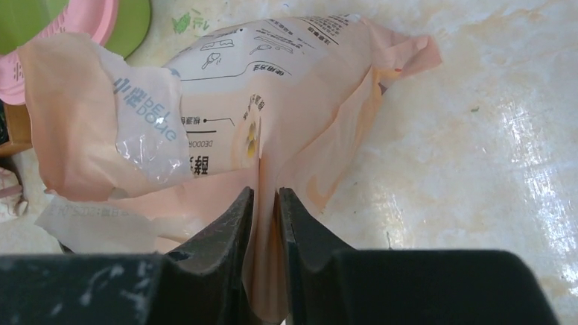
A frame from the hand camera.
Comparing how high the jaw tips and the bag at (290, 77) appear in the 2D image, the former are lower.
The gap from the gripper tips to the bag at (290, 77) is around 6.6 centimetres.
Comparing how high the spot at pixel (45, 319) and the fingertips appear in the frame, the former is lower.
